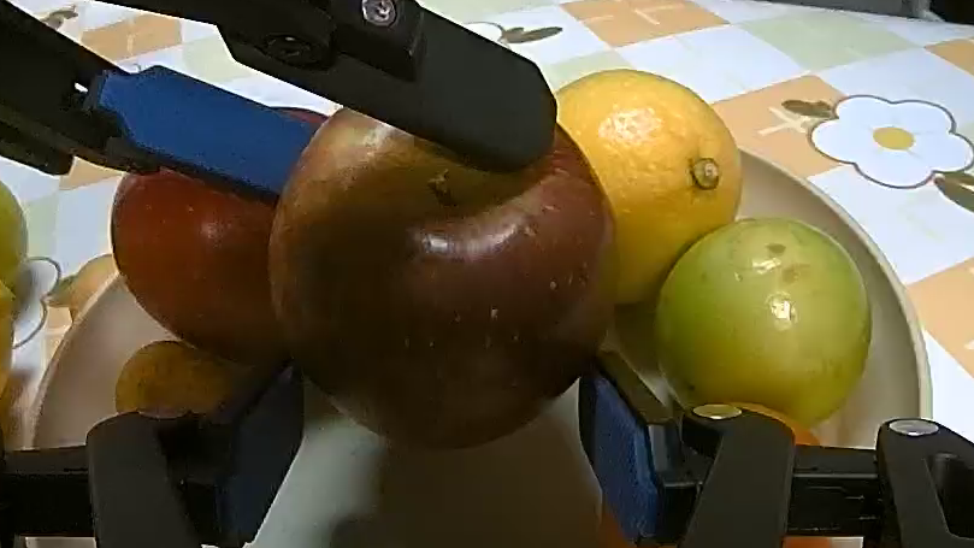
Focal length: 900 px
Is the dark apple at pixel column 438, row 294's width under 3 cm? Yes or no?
No.
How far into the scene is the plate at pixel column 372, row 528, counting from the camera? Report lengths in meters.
Around 0.176 m.
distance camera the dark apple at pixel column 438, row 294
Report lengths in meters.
Around 0.123 m.
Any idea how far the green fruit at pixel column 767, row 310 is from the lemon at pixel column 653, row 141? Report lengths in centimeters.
Around 4.5 cm.
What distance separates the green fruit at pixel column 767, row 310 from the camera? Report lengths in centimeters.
Around 15.6 cm.
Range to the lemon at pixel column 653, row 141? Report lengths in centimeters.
Around 18.4 cm.
